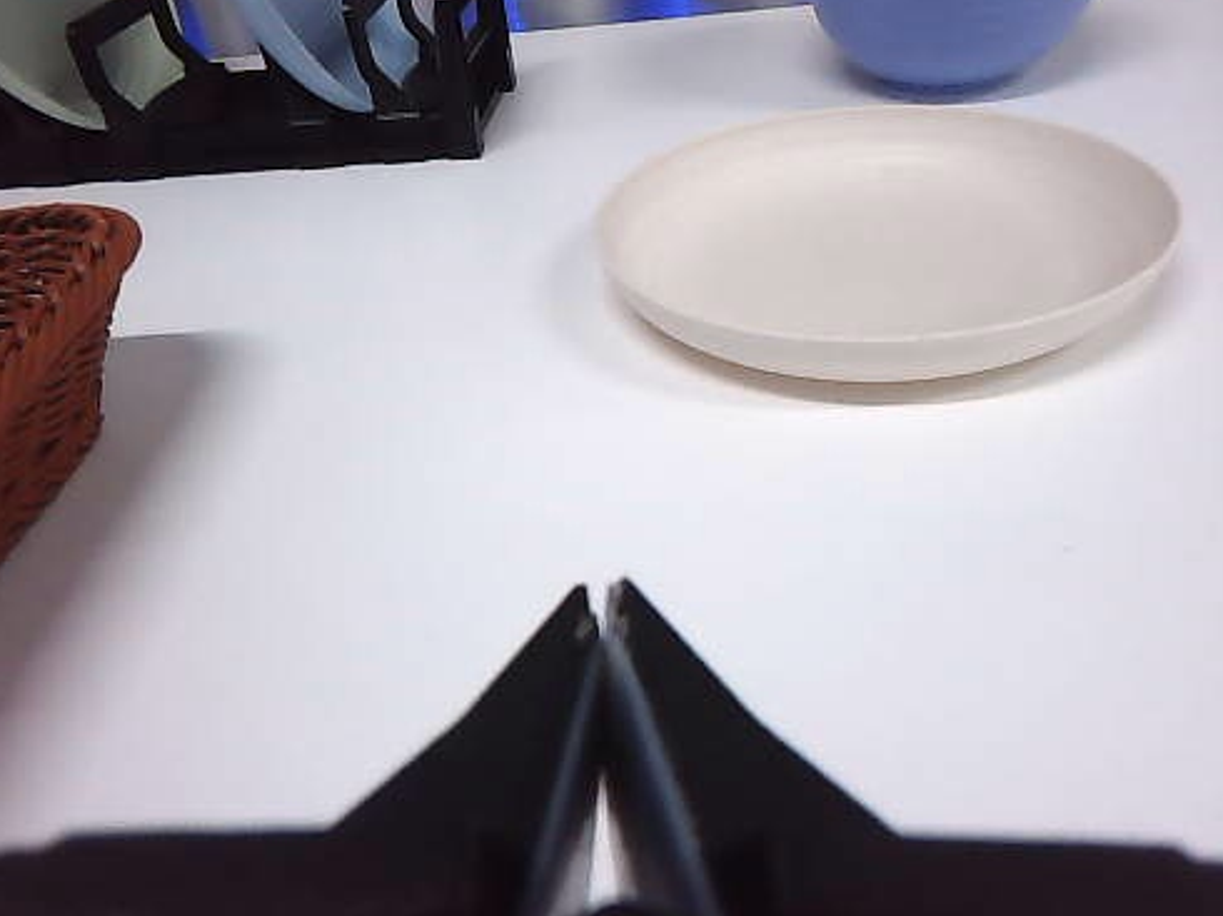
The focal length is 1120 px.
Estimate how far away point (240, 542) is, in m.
0.328
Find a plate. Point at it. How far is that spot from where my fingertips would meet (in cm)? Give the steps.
Where the fingertips would meet: at (612, 668), depth ~ 12.3 cm
Plate: at (879, 240), depth ~ 44.0 cm
Ahead = object depth - fingertip depth = 44.0 - 12.3 = 31.7 cm
Right of the fingertips ~ 10.7 cm
Down from the fingertips ~ -9.1 cm
Straight-line distance = sqrt(ahead**2 + right**2 + down**2) = sqrt(31.7**2 + 10.7**2 + (-9.1)**2) = 34.7 cm
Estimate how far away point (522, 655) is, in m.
0.108
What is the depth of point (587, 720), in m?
0.103
